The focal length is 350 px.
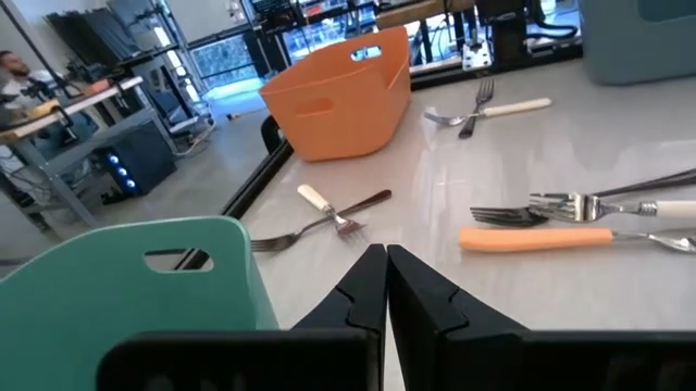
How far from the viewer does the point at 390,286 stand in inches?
3.43

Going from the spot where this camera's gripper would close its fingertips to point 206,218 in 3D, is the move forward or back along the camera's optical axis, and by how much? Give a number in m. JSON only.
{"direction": "forward", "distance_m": 0.122}

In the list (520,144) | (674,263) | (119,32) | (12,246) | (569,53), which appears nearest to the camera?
(674,263)

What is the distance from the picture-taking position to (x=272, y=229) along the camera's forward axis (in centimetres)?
42.6

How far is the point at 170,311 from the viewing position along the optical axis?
289 millimetres

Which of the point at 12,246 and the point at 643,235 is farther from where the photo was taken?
the point at 12,246

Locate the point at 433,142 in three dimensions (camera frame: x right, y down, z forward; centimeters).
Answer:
(11.4, -7.8, 49.0)

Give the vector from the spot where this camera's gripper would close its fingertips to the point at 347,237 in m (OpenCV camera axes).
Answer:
(-0.014, 0.021, 0.262)

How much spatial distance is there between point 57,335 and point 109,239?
76 millimetres

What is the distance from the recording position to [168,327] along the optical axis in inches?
11.71

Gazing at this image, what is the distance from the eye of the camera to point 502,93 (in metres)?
0.559

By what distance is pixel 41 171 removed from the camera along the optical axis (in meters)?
2.948

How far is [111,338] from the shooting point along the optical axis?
11.01 inches

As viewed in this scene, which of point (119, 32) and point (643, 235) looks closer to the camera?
point (643, 235)

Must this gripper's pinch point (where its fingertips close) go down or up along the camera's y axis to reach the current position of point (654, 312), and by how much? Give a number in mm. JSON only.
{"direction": "down", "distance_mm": 52}

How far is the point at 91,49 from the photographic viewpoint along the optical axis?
3.877 meters

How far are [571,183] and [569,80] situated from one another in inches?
10.79

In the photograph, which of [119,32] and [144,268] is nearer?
[144,268]

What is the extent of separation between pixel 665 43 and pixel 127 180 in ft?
12.487

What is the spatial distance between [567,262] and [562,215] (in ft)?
0.162

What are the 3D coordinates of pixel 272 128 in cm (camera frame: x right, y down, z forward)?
(-15.3, -13.7, 68.3)

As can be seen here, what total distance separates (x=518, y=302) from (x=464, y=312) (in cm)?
22.0

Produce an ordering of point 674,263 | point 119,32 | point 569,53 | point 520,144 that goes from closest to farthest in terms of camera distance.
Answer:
1. point 674,263
2. point 520,144
3. point 569,53
4. point 119,32

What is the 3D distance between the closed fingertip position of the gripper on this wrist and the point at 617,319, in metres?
0.205

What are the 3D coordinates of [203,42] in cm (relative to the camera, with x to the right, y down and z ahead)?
(-186.5, -198.1, 442.9)

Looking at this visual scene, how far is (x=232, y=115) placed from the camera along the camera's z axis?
4699 mm

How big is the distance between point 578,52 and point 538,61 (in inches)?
2.32
